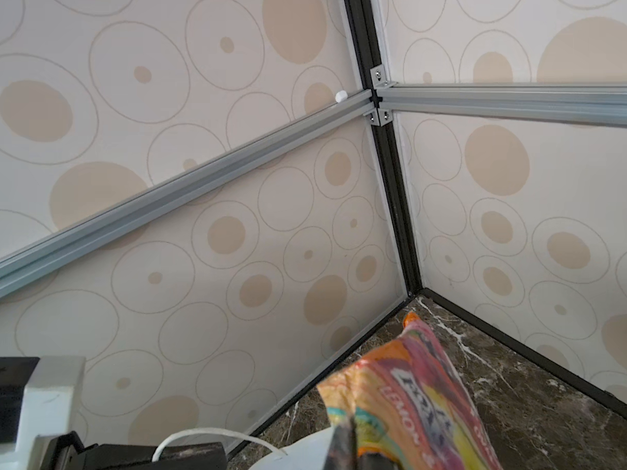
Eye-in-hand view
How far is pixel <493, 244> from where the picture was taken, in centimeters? Approximately 56.2 centimeters
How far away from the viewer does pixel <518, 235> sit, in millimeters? Approximately 508 millimeters
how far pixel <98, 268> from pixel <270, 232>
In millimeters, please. Approximately 239 millimeters
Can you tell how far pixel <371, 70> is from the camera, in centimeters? Approximately 57.8 centimeters
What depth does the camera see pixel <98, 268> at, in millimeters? Approximately 490 millimeters
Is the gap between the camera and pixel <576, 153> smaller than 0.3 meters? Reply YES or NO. NO
